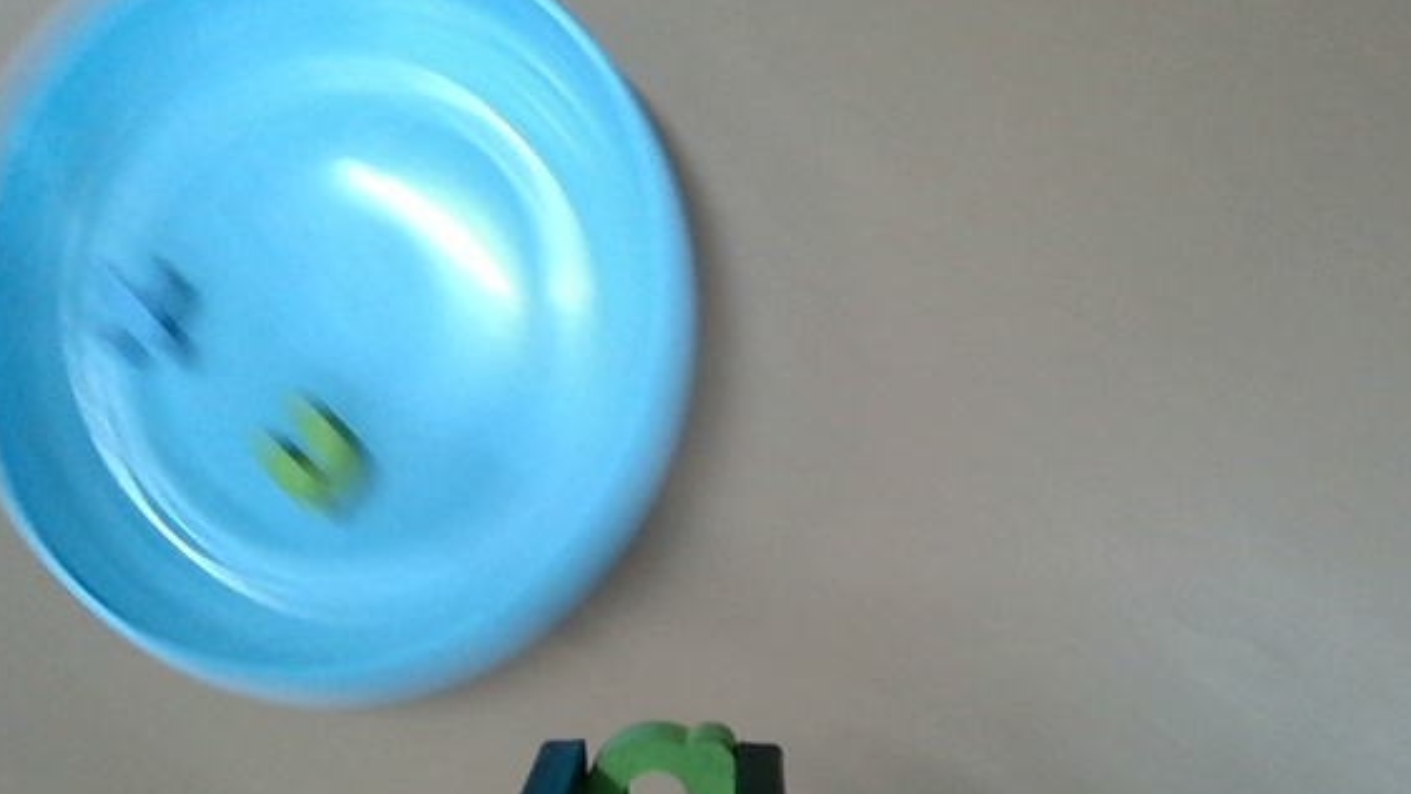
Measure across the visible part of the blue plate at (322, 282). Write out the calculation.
Physical size ≈ 19.7 cm
Edge pixels: (55, 571), (588, 37)
Size in the image = √((588 - 55)² + (571 - 37)²) = 754 px
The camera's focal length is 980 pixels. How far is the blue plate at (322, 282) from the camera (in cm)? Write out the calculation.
Distance = focal length · physical size / size in the image = 980 · 19.7 / 754 = 25.6 cm
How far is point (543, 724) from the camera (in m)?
0.268
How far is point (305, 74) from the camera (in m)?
0.267
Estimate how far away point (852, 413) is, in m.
0.256
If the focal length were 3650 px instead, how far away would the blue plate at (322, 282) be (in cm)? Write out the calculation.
Distance = focal length · physical size / size in the image = 3650 · 19.7 / 754 = 95.4 cm
